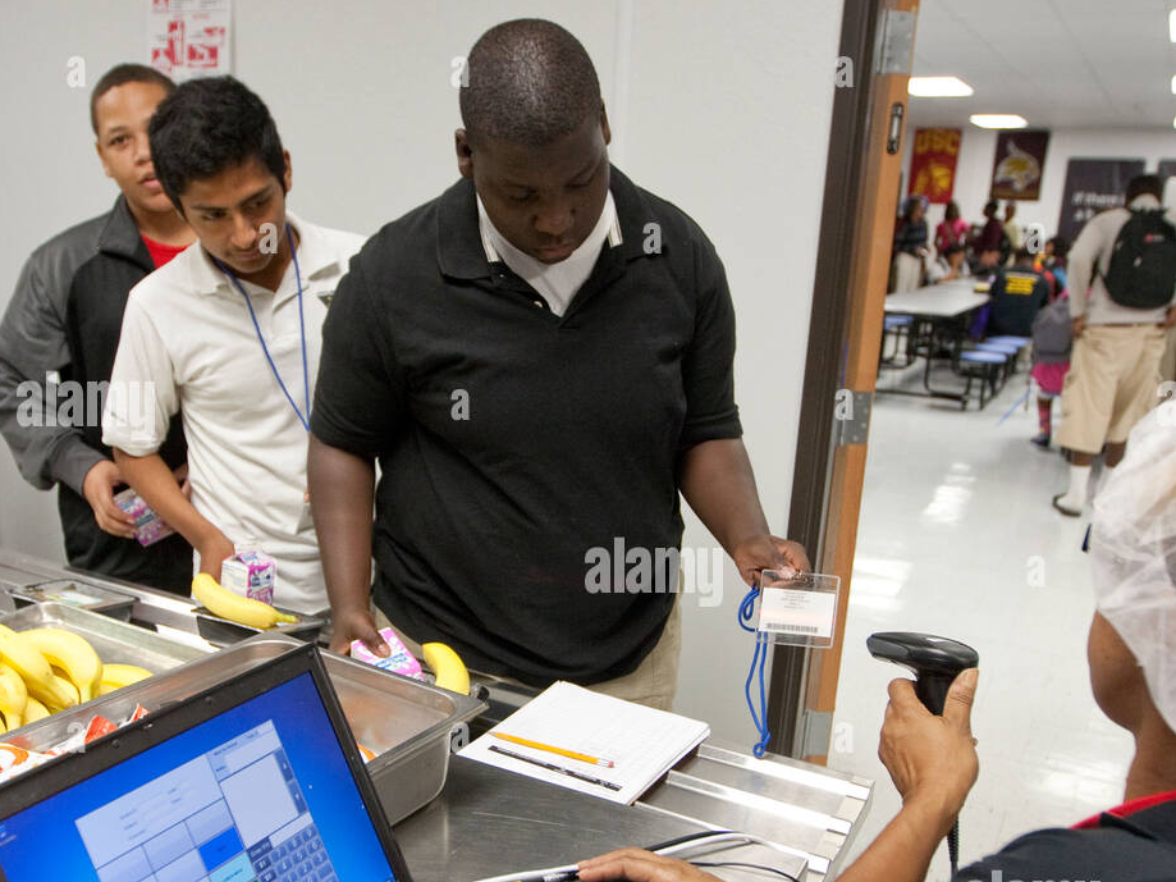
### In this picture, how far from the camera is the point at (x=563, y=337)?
about 4.2 ft

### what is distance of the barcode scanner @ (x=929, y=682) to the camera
about 3.2 ft

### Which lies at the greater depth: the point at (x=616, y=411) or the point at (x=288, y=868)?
the point at (x=616, y=411)

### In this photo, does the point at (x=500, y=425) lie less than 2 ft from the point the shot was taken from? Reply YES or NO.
NO

